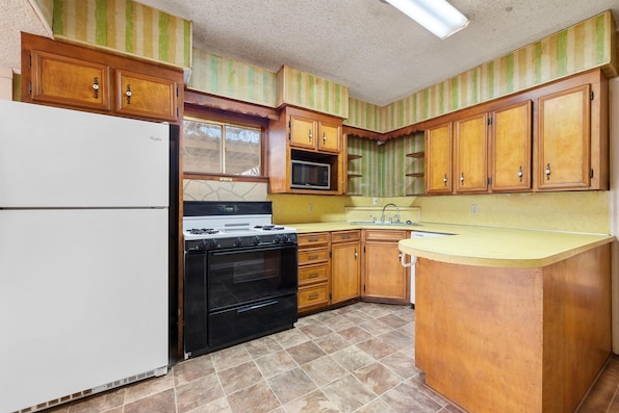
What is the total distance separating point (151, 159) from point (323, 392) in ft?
5.98

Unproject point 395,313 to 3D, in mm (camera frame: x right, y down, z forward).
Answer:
(908, 1118, 2825)

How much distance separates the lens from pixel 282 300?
2461mm

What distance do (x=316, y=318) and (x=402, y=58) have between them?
107 inches

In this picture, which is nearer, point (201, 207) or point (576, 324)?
point (576, 324)

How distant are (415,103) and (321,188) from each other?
164 cm

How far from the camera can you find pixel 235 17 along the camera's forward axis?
204 cm

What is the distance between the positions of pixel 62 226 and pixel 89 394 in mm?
1023

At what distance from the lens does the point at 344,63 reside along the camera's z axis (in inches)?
107

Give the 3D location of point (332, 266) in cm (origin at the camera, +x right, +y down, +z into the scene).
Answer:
(25, 64, 288)

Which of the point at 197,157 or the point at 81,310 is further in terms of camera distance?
the point at 197,157

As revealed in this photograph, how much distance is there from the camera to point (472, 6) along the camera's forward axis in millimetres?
1864

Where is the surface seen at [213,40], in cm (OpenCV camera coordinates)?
(-83, -145, 233)

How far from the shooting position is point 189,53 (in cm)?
208

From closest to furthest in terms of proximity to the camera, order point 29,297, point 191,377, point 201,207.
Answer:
1. point 29,297
2. point 191,377
3. point 201,207

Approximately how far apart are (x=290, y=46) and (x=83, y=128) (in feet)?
5.69

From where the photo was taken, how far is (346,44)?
237 cm

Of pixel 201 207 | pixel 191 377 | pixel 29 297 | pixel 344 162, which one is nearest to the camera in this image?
pixel 29 297

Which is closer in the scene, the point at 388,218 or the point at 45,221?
the point at 45,221

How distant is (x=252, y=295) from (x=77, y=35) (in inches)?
86.3

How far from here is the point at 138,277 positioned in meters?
1.74

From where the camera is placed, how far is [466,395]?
1.47 m

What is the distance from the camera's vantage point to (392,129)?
12.1 feet
